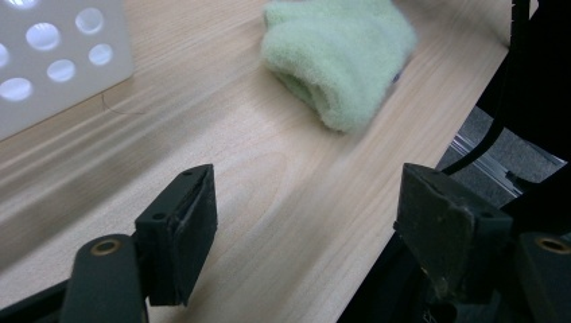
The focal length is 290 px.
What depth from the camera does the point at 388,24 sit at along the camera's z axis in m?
0.176

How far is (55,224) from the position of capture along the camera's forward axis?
0.325 feet

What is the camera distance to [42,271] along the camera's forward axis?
92 mm

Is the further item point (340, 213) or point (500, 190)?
point (500, 190)

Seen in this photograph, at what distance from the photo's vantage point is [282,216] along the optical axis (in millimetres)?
123

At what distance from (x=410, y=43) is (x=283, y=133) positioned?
10.8 centimetres

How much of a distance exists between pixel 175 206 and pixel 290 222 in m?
0.065

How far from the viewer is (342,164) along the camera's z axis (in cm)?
14.5

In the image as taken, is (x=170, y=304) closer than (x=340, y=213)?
Yes

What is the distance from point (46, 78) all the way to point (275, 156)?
91 mm

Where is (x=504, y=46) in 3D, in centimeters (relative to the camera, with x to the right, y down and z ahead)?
(18.8, -9.8, 24.7)

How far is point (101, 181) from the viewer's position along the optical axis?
110mm

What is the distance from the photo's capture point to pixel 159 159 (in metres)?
0.120

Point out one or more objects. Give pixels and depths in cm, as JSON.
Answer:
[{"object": "basket", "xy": [61, 61], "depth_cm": 10.1}]

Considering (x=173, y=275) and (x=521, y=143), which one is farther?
(x=521, y=143)

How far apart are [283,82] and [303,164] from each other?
0.166ft

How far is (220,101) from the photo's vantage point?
14.3 cm

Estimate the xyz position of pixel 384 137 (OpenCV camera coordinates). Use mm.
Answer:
(56, -13, 161)
